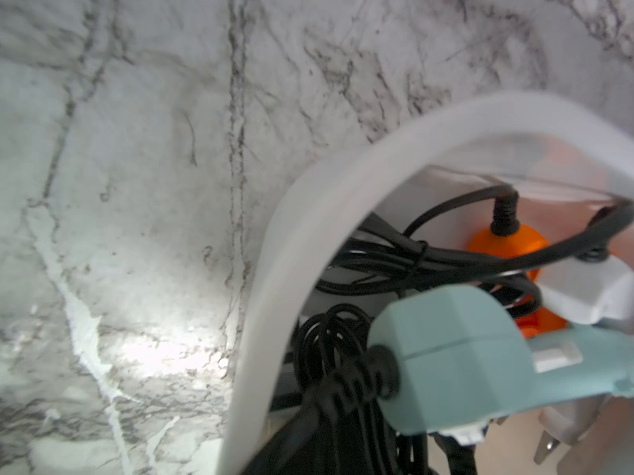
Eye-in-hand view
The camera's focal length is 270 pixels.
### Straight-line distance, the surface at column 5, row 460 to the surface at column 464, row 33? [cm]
Around 21.5 centimeters.

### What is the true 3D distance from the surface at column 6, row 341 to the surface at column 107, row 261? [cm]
Around 3.7 centimeters.

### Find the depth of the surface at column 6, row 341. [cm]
Around 8.2 centimeters.

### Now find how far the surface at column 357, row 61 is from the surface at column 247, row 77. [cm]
Around 3.6 centimeters.

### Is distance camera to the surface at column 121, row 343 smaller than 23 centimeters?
Yes.

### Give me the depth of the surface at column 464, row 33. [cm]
Around 9.6 centimeters.

